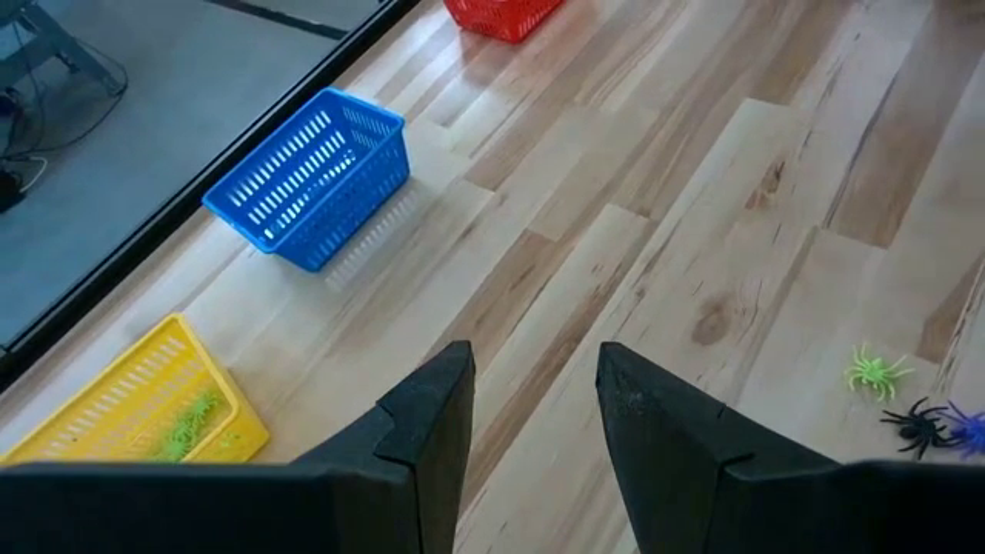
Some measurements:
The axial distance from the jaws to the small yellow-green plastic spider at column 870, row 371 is 14.7 centimeters.
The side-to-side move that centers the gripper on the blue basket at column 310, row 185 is 18.8 centimeters to the left.
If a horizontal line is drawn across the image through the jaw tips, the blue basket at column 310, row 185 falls above it.
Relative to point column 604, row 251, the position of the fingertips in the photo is lower.
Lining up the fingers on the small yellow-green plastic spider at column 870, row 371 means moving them 20.0 centimeters to the right and 8.7 centimeters down.
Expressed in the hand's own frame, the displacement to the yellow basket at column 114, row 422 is 28.6 centimeters to the left, 16.2 centimeters down and 20.2 centimeters forward.
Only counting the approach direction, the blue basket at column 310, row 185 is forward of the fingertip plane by 37.8 centimeters.
